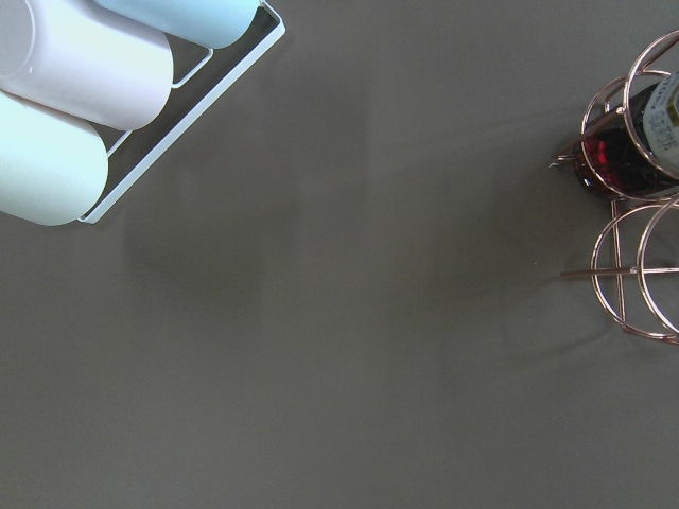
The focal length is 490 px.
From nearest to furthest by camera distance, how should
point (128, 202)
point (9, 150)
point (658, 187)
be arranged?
1. point (9, 150)
2. point (658, 187)
3. point (128, 202)

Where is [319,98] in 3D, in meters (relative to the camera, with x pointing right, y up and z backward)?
(-0.016, 0.128, -0.398)

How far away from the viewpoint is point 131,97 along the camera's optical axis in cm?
29.9

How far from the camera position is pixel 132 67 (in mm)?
290

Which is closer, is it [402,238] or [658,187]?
[658,187]

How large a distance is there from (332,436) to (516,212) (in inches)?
8.83

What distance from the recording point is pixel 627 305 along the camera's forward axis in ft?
1.218

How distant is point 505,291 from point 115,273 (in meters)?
0.313

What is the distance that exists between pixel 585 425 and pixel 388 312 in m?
0.169

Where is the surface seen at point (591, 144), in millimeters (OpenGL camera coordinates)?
(162, 73, -317)

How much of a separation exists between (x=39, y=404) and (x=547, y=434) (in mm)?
405

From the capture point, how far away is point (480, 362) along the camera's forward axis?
378mm

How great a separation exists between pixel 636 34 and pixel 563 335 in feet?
0.787

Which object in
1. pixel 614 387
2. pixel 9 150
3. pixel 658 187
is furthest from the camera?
pixel 614 387

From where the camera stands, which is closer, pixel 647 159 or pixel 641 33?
pixel 647 159

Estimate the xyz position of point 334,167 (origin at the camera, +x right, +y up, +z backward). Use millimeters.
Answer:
(-4, 72, -394)

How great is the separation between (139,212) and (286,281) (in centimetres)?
13.5

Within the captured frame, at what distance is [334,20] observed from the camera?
400 millimetres

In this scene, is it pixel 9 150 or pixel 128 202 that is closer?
pixel 9 150

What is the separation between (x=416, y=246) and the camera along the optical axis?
1.265 feet

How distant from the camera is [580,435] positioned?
0.369m

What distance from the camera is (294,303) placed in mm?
392

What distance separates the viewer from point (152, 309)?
0.401m
